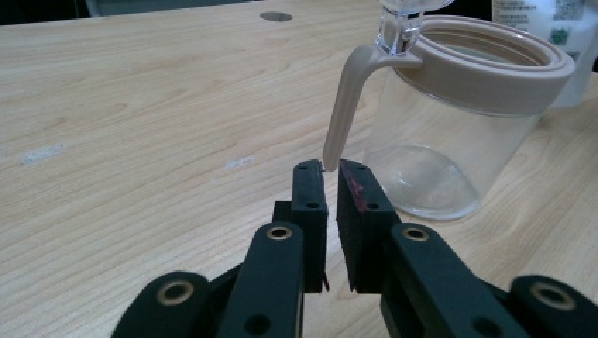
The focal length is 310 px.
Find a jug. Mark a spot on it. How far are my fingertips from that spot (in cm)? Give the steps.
Where the fingertips would meet: pixel (325, 189), depth: about 11.4 cm
Jug: pixel (478, 75), depth: about 12.2 cm
Forward = object depth - fingertip depth = 12.2 - 11.4 = 0.8 cm
Right of the fingertips: about 6.3 cm
Down from the fingertips: about -4.5 cm
Distance = sqrt(forward^2 + right^2 + down^2) = sqrt(0.8^2 + 6.3^2 + (-4.5)^2) = 7.8 cm
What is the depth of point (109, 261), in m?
0.15
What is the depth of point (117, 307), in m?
0.13
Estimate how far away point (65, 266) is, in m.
0.14
